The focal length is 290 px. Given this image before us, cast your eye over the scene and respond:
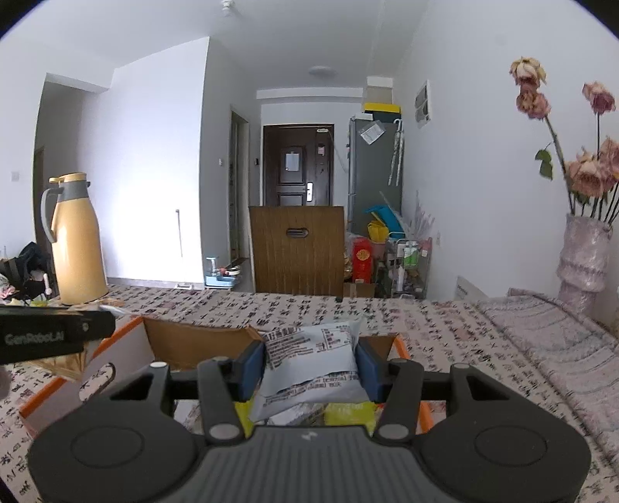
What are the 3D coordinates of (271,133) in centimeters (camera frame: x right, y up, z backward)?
(-64.7, 241.9, -432.0)

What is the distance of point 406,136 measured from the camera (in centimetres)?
250.3

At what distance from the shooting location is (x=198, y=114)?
230.0 centimetres

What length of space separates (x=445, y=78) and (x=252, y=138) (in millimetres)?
3222

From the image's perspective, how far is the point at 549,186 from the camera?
2.052 ft

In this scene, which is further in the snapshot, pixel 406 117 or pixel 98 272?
pixel 406 117

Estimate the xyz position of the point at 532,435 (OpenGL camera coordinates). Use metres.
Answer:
(0.051, -0.036, -0.043)

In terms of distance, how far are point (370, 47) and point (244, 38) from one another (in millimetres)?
1353

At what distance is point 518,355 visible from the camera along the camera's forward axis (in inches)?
14.20

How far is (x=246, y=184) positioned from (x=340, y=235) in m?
3.098

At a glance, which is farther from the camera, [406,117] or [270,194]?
[270,194]

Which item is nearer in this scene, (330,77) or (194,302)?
(194,302)

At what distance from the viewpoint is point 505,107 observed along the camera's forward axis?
787 mm

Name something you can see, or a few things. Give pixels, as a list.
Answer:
- pale ribbed vase [582,259]

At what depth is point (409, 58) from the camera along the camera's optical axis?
2004 millimetres

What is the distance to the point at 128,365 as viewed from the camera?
29.4 centimetres

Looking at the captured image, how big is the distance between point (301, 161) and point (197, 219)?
246.7 cm

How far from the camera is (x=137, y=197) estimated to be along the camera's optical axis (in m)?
2.559
